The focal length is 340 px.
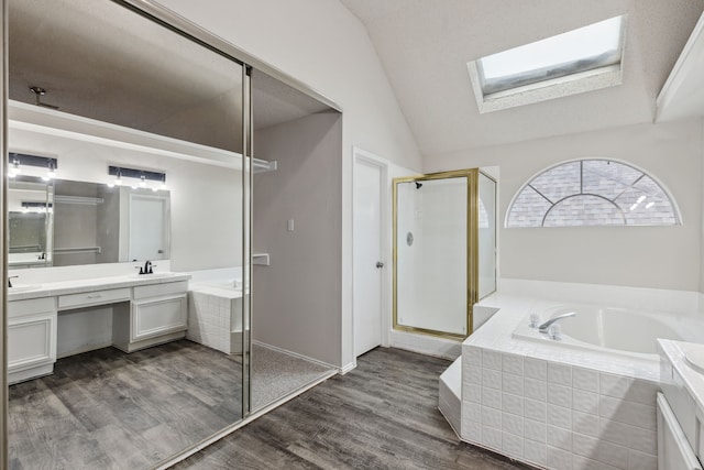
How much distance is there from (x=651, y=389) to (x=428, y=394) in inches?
52.1

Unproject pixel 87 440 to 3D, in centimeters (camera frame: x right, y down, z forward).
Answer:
(-124, 96, 157)

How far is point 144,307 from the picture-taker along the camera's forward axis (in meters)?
1.82

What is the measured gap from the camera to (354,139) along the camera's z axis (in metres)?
3.02

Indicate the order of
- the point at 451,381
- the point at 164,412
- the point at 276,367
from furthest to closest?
the point at 276,367 > the point at 451,381 > the point at 164,412

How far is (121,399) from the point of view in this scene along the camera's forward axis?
1666 mm

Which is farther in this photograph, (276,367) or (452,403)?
(276,367)

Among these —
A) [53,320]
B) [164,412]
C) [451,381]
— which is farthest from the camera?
[451,381]

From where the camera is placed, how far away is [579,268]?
11.1ft

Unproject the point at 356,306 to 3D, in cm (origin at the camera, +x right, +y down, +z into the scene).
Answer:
(5, 69, 323)

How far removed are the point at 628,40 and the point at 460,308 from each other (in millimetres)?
2603

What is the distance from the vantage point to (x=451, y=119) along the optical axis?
146 inches

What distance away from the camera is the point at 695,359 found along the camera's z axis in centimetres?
126

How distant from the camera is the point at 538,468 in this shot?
5.77 feet

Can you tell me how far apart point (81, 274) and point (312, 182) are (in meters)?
1.85

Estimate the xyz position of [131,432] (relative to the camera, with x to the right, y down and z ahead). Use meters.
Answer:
(-1.13, 1.01, 1.72)

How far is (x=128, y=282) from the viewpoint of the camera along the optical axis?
1757 millimetres

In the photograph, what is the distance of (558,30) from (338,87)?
182cm

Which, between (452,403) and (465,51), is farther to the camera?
(465,51)

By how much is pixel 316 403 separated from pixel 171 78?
7.33ft

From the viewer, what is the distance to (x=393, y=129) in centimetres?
365

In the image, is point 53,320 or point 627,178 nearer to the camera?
point 53,320

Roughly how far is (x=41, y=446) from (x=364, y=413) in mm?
1640
